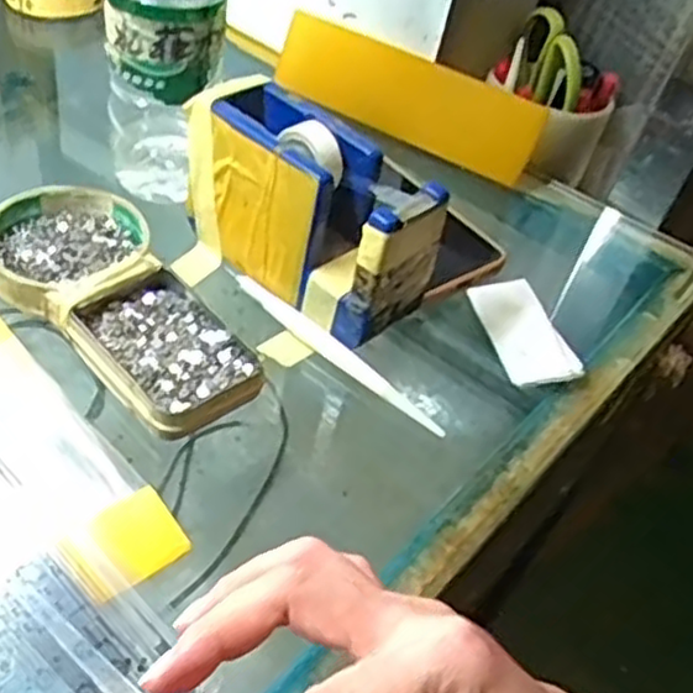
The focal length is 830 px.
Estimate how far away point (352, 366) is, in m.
0.400
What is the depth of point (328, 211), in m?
0.384
